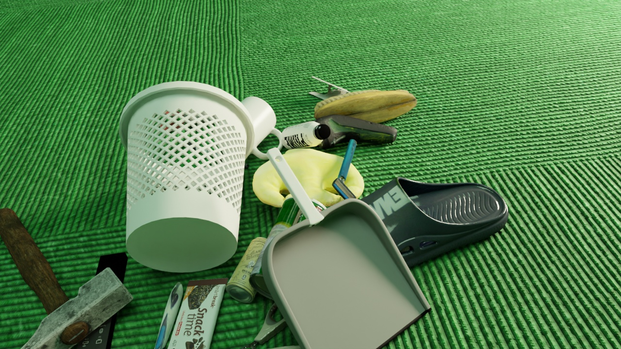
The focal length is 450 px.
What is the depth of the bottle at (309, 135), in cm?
73.3
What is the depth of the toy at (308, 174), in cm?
67.7
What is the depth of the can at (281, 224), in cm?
55.5
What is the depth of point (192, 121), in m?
0.836
